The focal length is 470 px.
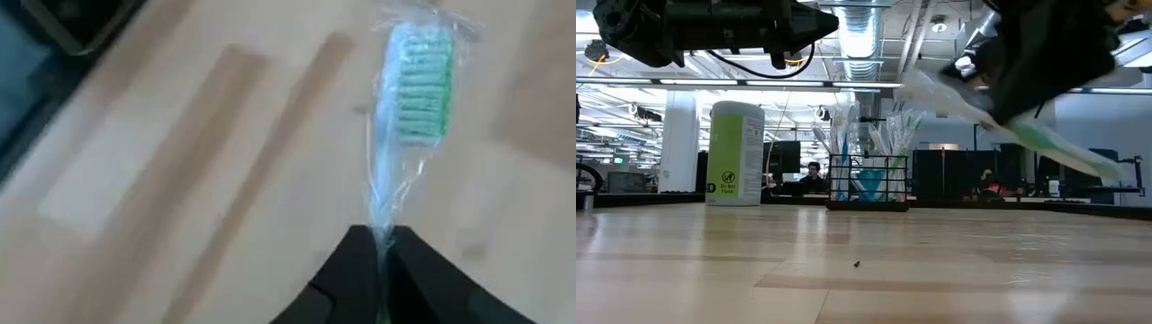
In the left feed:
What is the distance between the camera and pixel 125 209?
0.672ft

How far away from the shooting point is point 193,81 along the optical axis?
22.6 centimetres

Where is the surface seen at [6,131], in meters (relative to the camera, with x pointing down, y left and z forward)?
(-0.014, 0.131, 0.232)

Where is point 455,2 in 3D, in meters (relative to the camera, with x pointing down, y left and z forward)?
(-0.079, -0.083, 0.224)

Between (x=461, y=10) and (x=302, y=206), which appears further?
(x=461, y=10)

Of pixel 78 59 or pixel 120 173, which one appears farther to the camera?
pixel 78 59

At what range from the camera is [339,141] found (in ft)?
0.664

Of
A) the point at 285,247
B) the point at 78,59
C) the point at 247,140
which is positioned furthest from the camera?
the point at 78,59

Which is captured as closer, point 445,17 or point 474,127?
point 474,127

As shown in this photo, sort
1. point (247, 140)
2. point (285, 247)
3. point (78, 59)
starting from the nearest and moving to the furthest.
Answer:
point (285, 247)
point (247, 140)
point (78, 59)

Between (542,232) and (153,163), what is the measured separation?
165mm

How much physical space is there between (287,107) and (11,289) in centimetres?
13.5

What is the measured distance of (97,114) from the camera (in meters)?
0.226

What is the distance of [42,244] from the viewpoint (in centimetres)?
20.4

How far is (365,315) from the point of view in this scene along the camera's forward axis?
63mm

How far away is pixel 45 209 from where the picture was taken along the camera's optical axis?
0.210 metres

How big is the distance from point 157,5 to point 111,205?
108mm

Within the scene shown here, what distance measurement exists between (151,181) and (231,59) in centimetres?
6.8

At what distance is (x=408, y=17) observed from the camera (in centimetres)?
22.4

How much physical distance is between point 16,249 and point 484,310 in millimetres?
200

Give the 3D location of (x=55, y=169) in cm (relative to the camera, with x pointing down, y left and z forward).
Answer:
(0.3, 10.2, 21.8)

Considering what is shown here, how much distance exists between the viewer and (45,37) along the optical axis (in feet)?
0.720
